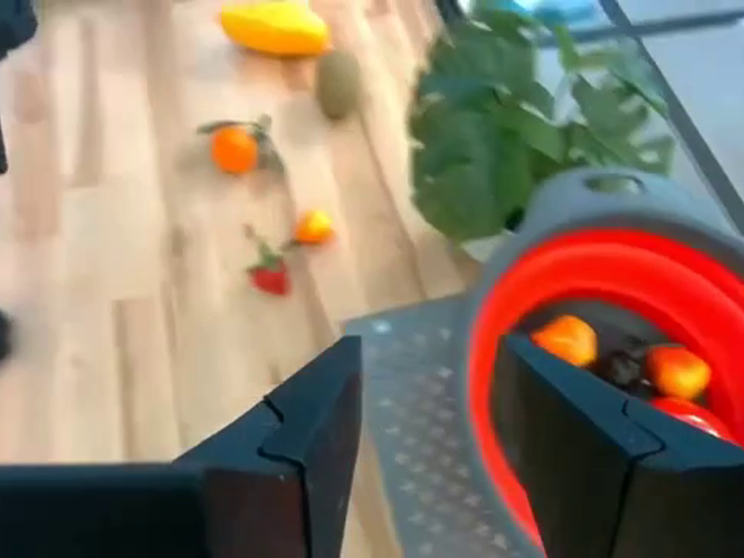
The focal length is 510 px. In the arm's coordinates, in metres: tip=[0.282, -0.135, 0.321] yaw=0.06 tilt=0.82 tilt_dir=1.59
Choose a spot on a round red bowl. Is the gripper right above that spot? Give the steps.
Round red bowl: pixel (628, 268)
Spot straight below the gripper: (395, 464)
Gap right in the picture ~ 0.134 m
Gap up in the picture ~ 0.104 m
Picture right, in the arm's axes = (cos(yaw), sin(yaw)) = (cos(0.06), sin(0.06)) = (0.998, 0.060)
Picture up, in the arm's axes = (-sin(yaw), cos(yaw)) = (-0.060, 0.998)
Move = gap right * picture right + gap up * picture up = 0.134 * (0.998, 0.060) + 0.104 * (-0.060, 0.998) = (0.127, 0.112) m
Target = tip + move = (0.282, -0.135) + (0.127, 0.112) = (0.409, -0.023) m
Distance to move = sqrt(0.127**2 + 0.112**2) = 0.169 m
Lined up (within 0.02 m)? 0.169 >= 0.02, so no
